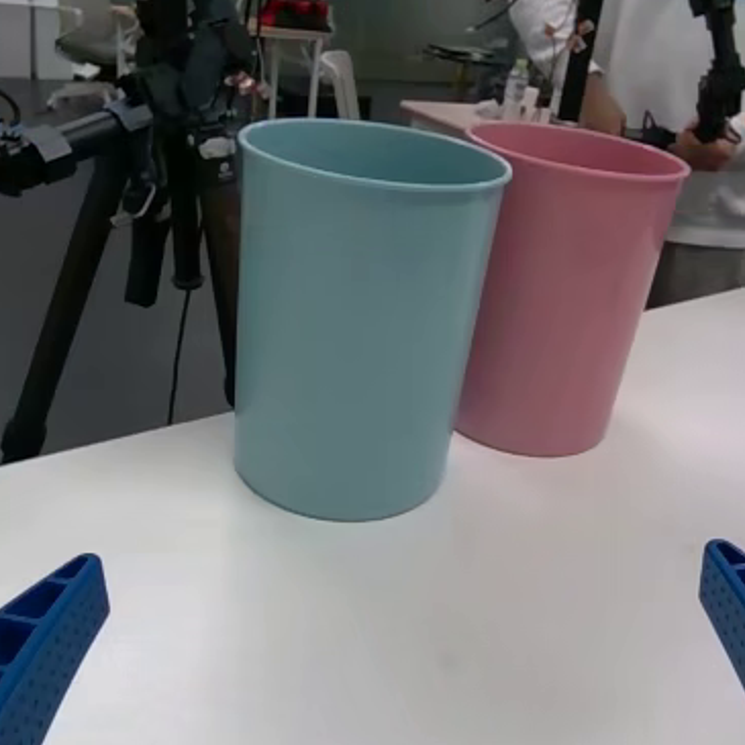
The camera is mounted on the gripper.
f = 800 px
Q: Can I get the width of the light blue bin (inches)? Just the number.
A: 5.2
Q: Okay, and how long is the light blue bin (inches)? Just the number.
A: 9.7
